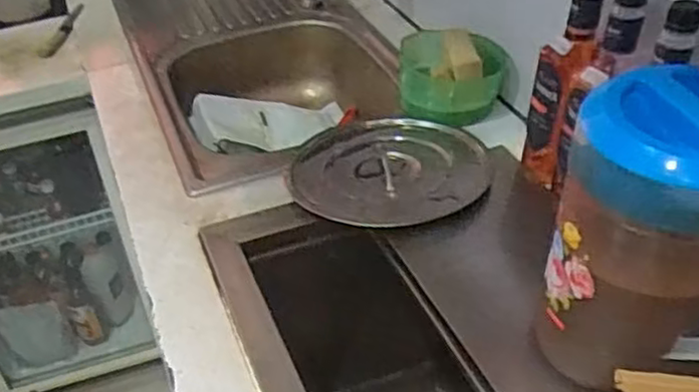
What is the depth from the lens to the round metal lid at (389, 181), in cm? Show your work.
Opposite edges: (285, 173), (493, 173)
Actual size parallel to the image plane: about 28.0 cm
Apparent size = 493 - 285 = 208 px
Focal length: about 690 px
Distance = focal length * actual size / apparent size = 690 * 28.0 / 208 = 92.9 cm
